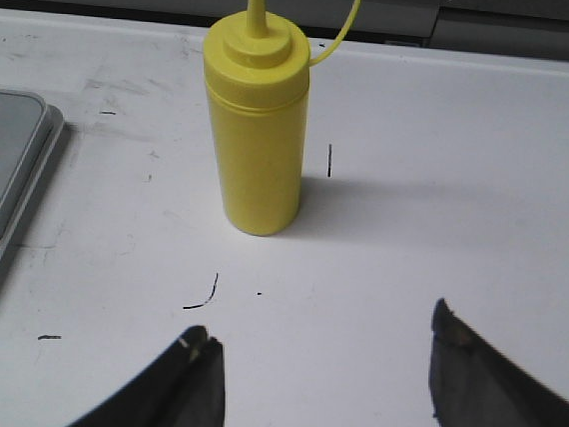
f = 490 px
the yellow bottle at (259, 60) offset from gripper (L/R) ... left by 3 centimetres
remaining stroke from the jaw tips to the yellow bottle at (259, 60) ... 18 centimetres
